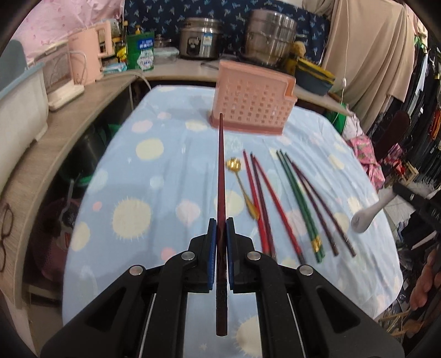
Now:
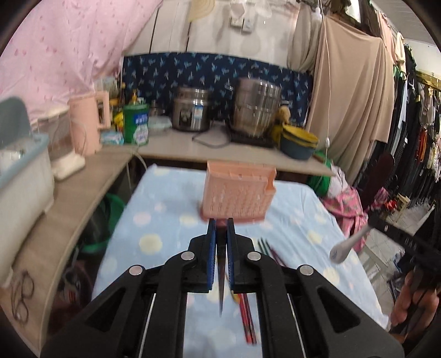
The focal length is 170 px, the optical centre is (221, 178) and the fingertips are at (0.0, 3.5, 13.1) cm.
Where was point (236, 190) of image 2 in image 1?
[252, 88]
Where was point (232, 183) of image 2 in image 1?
[248, 81]
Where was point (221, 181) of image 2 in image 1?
[236, 76]
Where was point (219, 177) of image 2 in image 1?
[233, 69]
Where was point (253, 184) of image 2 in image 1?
[272, 84]
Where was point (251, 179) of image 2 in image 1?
[270, 76]
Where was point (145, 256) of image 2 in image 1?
[142, 163]
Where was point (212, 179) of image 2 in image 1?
[225, 73]
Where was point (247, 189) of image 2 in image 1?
[265, 91]
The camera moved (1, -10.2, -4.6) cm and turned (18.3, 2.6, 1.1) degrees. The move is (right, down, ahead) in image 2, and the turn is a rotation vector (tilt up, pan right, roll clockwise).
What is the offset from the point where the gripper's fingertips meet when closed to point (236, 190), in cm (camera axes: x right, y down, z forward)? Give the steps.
Match in image 1: (252, 88)
Lens distortion: too large to triangulate
Depth ≈ 38.4 cm
Right of the camera = (x − centre x) × depth / focal length = (236 − 221) × 38.4 / 170 = 3.4 cm
Down from the camera = (y − centre y) × depth / focal length = (190 − 178) × 38.4 / 170 = 2.7 cm
From the fingertips = (right, down, depth) − fingertips = (3.4, 2.7, 38.4) − (0.0, 3.5, 13.1) = (3.4, -0.8, 25.3) cm
Between the fingers? no
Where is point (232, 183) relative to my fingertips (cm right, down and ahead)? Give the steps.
Match in image 1: (248, 81)
Lens distortion: too large to triangulate
Depth ≈ 37.3 cm
Right of the camera = (x − centre x) × depth / focal length = (232 − 221) × 37.3 / 170 = 2.4 cm
Down from the camera = (y − centre y) × depth / focal length = (183 − 178) × 37.3 / 170 = 1.1 cm
From the fingertips = (right, down, depth) − fingertips = (2.4, 1.1, 37.3) − (0.0, 3.5, 13.1) = (2.4, -2.4, 24.2) cm
Between the fingers? no
